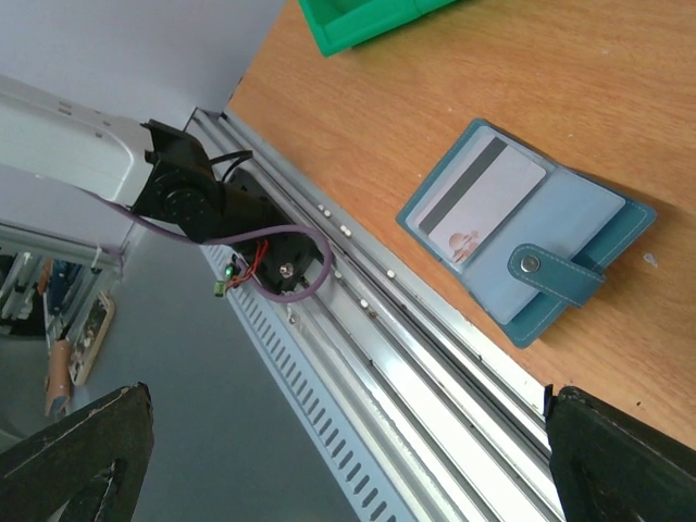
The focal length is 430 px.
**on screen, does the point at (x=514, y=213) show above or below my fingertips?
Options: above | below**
above

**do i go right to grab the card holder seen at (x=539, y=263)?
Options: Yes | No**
Yes

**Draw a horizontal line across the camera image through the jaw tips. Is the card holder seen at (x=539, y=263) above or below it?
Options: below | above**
above

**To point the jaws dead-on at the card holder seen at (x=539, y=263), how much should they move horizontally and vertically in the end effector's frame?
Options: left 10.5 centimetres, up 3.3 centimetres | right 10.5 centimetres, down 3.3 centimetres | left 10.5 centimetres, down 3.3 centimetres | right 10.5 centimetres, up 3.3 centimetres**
right 10.5 centimetres, down 3.3 centimetres

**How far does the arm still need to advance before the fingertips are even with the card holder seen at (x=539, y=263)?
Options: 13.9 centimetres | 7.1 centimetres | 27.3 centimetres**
13.9 centimetres

